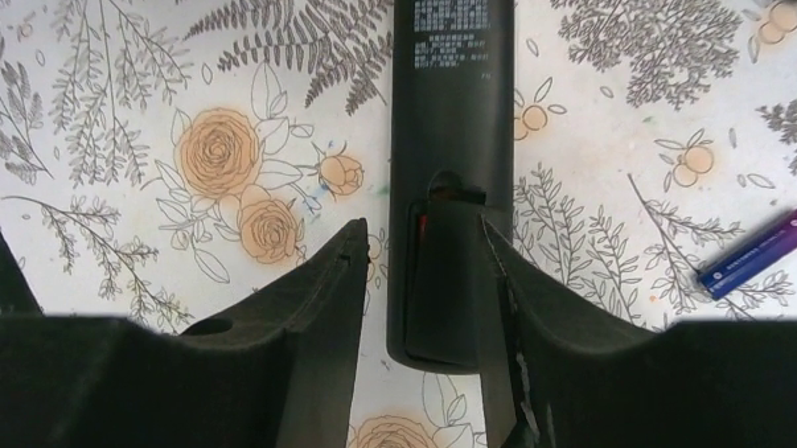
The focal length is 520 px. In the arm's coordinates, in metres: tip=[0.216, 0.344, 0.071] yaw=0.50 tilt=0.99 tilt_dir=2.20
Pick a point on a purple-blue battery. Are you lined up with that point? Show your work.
Purple-blue battery: pixel (795, 230)
Going straight down, the gripper lands at: (437, 229)
Offset right in the picture ≈ 0.119 m
Offset up in the picture ≈ 0.000 m
Picture right, in the arm's axes = (cos(yaw), sin(yaw)) = (cos(0.50), sin(0.50)) = (0.878, 0.479)
Picture up, in the arm's axes = (-sin(yaw), cos(yaw)) = (-0.479, 0.878)
Move = offset right × picture right + offset up × picture up = 0.119 × (0.878, 0.479) + 0.000 × (-0.479, 0.878) = (0.104, 0.057) m
Goal = tip + move = (0.216, 0.344) + (0.104, 0.057) = (0.320, 0.401) m
Distance to move = √(0.104² + 0.057²) = 0.119 m
Lined up (within 0.02 m)? 0.119 ≥ 0.02, so no
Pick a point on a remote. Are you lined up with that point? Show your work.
Remote: pixel (454, 9)
Going straight down, the gripper lands at: (437, 229)
Offset right in the picture ≈ 0.005 m
Offset up in the picture ≈ 0.080 m
Picture right, in the arm's axes = (cos(yaw), sin(yaw)) = (cos(0.50), sin(0.50)) = (0.878, 0.479)
Picture up, in the arm's axes = (-sin(yaw), cos(yaw)) = (-0.479, 0.878)
Move = offset right × picture right + offset up × picture up = 0.005 × (0.878, 0.479) + 0.080 × (-0.479, 0.878) = (-0.034, 0.073) m
Goal = tip + move = (0.216, 0.344) + (-0.034, 0.073) = (0.182, 0.417) m
Distance to move = √((-0.034)² + 0.073²) = 0.081 m
Lined up (within 0.02 m)? 0.081 ≥ 0.02, so no
